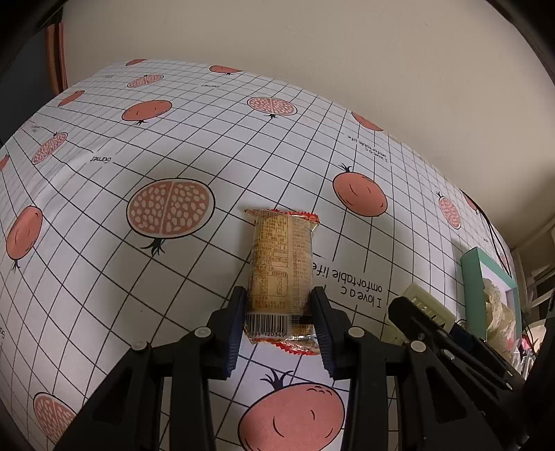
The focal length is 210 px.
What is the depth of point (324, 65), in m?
0.294
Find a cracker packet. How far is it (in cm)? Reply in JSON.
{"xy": [281, 273], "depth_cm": 11.7}
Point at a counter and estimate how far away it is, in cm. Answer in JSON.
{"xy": [103, 243], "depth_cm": 12.1}
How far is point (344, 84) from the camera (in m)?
0.306
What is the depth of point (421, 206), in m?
0.235
